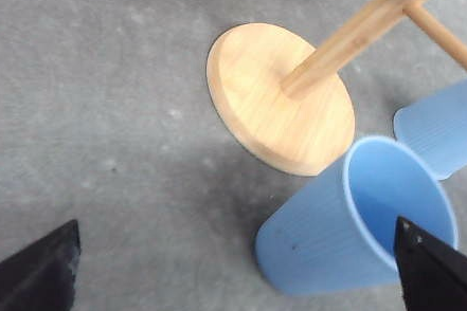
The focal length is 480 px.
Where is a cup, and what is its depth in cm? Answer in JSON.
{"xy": [326, 241], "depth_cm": 26.6}
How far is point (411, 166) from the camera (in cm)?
30.0
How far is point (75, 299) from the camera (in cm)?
26.2
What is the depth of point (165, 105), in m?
0.360
